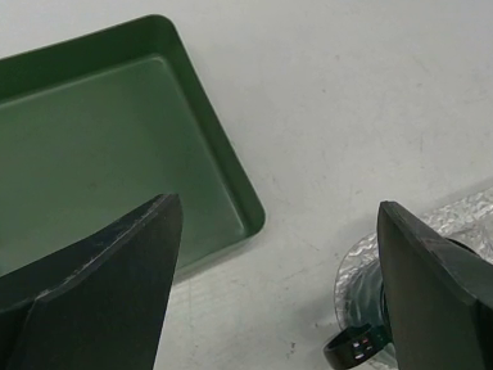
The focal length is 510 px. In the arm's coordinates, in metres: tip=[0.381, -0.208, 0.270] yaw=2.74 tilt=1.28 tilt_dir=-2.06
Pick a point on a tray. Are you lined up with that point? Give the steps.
Tray: pixel (21, 153)
Where the gripper would land if lowered vertically: (202, 297)
Offset right in the image ≈ -0.144 m
Offset up in the image ≈ 0.098 m
Image right, in the arm's axes = (cos(yaw), sin(yaw)) = (cos(2.74), sin(2.74)) = (-0.920, 0.391)
Image up, in the arm's axes = (-sin(yaw), cos(yaw)) = (-0.391, -0.920)
Move = offset right × image right + offset up × image up = -0.144 × (-0.920, 0.391) + 0.098 × (-0.391, -0.920) = (0.094, -0.146) m
Goal = tip + move = (0.381, -0.208) + (0.094, -0.146) = (0.475, -0.354) m
Length of the move = √(0.094² + (-0.146)²) = 0.174 m
Lined up (within 0.02 m)? 0.174 ≥ 0.02, so no
